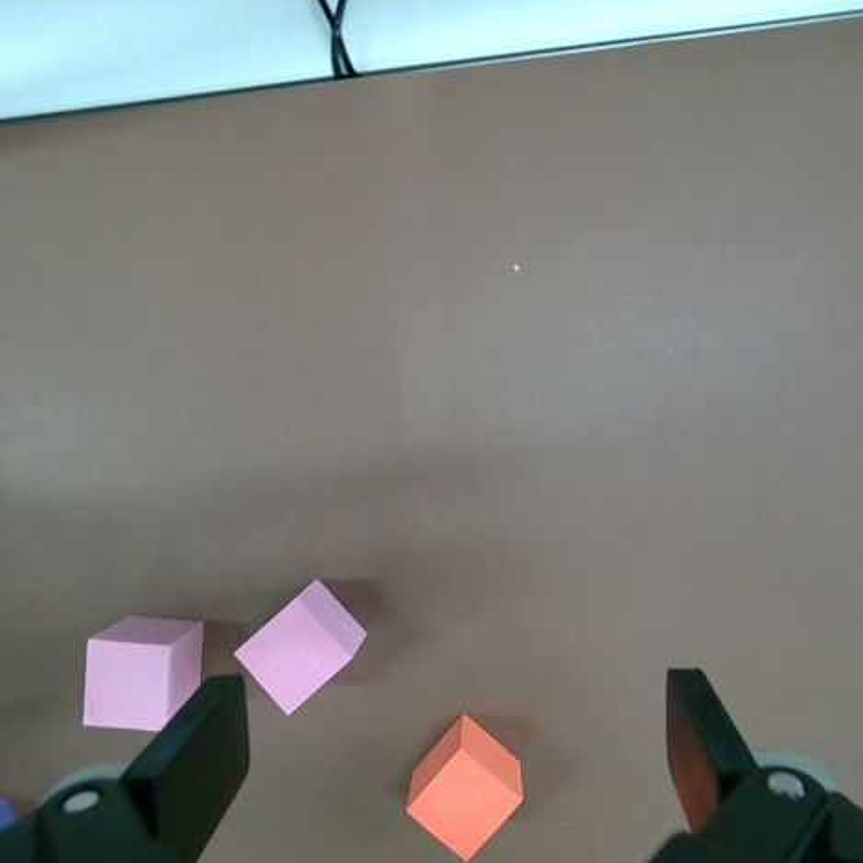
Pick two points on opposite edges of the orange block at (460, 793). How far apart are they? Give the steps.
True span ≈ 7.9 cm
Edge pixels: (429, 830), (502, 745)
Span in pixels = √((502 − 429)² + (830 − 745)²) = 112 px
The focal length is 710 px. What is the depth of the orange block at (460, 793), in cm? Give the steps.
Depth = focal length × true span / span in pixels = 710 × 7.9 / 112 = 50.1 cm
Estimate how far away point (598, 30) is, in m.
0.545
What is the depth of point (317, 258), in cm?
55.7
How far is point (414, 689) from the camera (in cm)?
56.4
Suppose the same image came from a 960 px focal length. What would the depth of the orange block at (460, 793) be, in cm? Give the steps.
Depth = focal length × true span / span in pixels = 960 × 7.9 / 112 = 67.7 cm
